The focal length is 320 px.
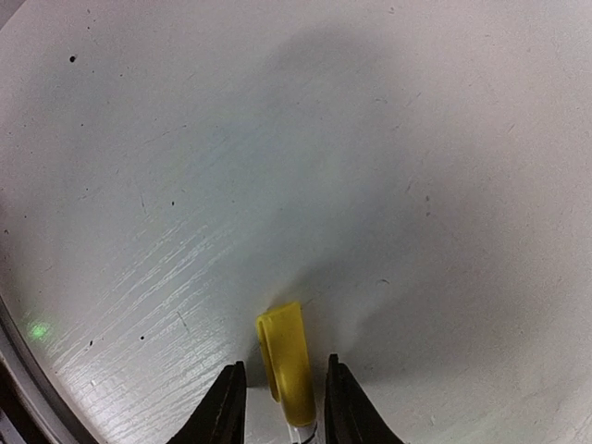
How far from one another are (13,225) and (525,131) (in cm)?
21.6

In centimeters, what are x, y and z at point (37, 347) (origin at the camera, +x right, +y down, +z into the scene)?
(-11.6, 6.1, 10.5)

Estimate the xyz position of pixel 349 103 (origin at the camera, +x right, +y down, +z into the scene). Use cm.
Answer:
(2.0, -3.6, 9.5)

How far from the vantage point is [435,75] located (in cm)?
9.3

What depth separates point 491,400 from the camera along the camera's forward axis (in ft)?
0.297

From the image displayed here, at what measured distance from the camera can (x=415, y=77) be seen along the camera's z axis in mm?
94

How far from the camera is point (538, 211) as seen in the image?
0.295 feet

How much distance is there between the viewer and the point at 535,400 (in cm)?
8.9

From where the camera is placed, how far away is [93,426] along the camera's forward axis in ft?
0.337

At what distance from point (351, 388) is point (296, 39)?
11.1cm

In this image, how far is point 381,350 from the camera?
0.094 m

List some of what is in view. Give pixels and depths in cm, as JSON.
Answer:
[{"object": "scratched tabletop", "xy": [277, 139], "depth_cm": 9.7}, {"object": "yellow-capped marker", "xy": [285, 357], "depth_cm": 8.7}]

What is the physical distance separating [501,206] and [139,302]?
13.1 cm

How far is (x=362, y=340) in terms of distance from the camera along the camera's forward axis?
9.5cm

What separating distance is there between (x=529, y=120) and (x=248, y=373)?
0.449 feet
